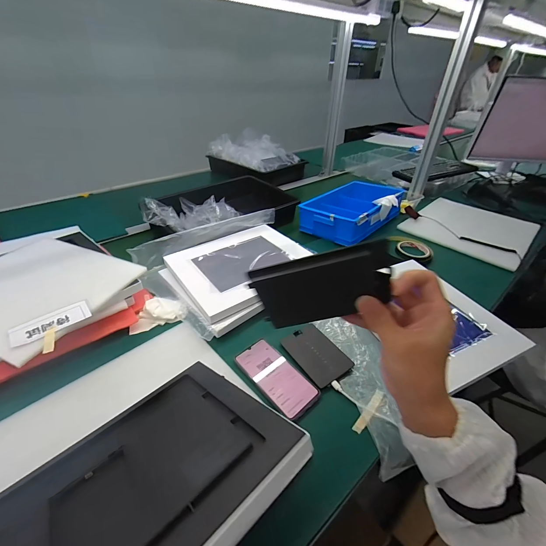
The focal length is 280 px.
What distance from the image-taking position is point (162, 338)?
0.515m

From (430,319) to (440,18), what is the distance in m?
1.351

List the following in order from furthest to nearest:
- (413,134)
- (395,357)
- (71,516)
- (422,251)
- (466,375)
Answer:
1. (413,134)
2. (422,251)
3. (466,375)
4. (71,516)
5. (395,357)

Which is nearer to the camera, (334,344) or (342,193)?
(334,344)

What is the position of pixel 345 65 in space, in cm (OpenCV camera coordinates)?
(27.3, -77.7, 104.4)

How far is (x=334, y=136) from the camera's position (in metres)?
1.186

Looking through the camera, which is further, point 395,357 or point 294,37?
point 294,37

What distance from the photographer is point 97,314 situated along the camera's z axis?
1.568 ft

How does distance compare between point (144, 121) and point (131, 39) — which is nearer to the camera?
point (131, 39)

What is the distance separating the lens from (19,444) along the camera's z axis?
0.375 meters

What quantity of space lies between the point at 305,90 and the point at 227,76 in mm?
354

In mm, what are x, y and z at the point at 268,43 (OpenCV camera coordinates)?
(-18, -915, 1114)

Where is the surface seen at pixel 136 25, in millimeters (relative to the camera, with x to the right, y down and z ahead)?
(-522, -945, 1065)

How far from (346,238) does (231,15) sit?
1.012 metres

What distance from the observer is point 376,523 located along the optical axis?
0.656 m

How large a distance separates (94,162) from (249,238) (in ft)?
3.469

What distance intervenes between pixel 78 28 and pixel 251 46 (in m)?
0.651

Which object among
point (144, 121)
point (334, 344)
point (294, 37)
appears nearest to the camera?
point (334, 344)

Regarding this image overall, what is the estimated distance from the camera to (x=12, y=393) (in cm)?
43.8

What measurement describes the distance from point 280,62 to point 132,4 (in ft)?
1.875

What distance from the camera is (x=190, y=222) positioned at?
775mm

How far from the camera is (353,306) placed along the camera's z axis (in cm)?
25.4

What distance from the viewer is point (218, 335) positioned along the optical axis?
524mm
